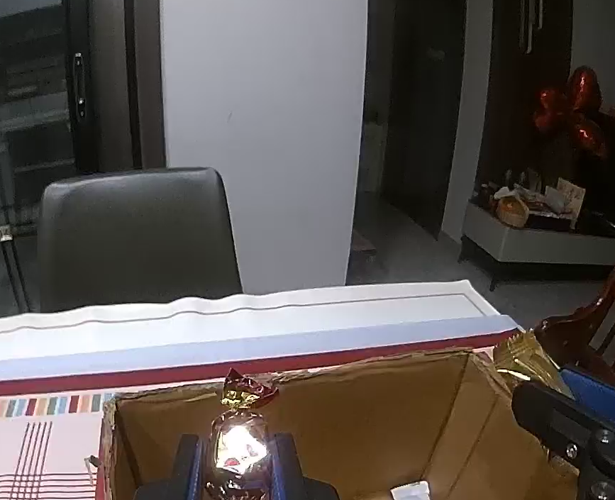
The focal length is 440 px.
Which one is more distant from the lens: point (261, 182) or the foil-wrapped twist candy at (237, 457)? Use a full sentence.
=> When point (261, 182) and the foil-wrapped twist candy at (237, 457) are compared by camera distance, the farther is point (261, 182).
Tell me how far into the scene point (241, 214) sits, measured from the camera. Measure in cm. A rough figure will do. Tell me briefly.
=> The z-distance from the camera to point (241, 214) is 135 centimetres.
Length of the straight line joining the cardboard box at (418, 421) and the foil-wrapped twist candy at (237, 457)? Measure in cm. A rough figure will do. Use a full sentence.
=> Measured in 3D, the distance from the cardboard box at (418, 421) to the foil-wrapped twist candy at (237, 457) is 22 centimetres.
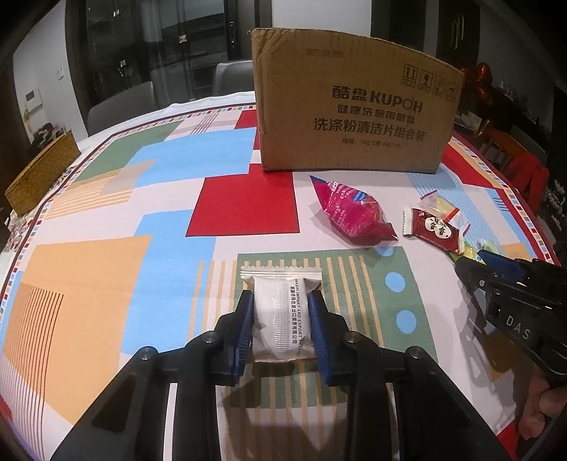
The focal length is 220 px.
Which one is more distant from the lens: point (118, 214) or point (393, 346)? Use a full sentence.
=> When point (118, 214) and point (393, 346) are compared by camera distance, the farther is point (118, 214).
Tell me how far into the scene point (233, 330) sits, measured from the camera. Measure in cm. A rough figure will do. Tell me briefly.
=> The z-distance from the camera to point (233, 330) is 8 centimetres.
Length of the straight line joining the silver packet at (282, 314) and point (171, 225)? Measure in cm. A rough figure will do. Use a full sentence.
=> Measured in 3D, the distance from the silver packet at (282, 314) to point (171, 225) is 14 centimetres.
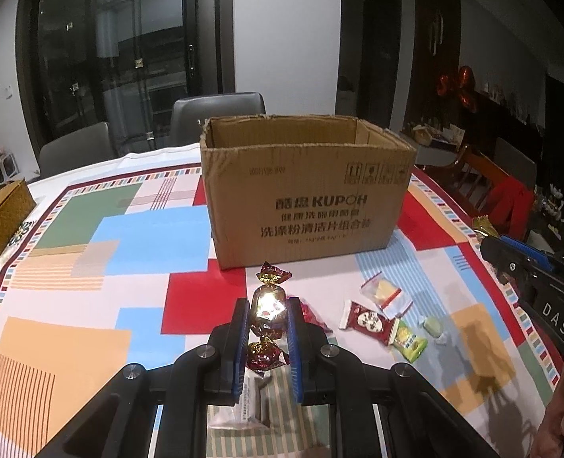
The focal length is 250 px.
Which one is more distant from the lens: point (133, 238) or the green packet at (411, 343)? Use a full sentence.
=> When point (133, 238) and the green packet at (411, 343) are compared by camera distance, the farther is point (133, 238).
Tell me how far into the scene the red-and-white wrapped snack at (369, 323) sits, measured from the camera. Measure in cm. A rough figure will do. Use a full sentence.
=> The z-distance from the camera to the red-and-white wrapped snack at (369, 323) is 22 centimetres.
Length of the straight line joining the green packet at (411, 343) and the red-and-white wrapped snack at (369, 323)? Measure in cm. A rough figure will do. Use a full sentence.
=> Measured in 3D, the distance from the green packet at (411, 343) to the red-and-white wrapped snack at (369, 323) is 5 centimetres.
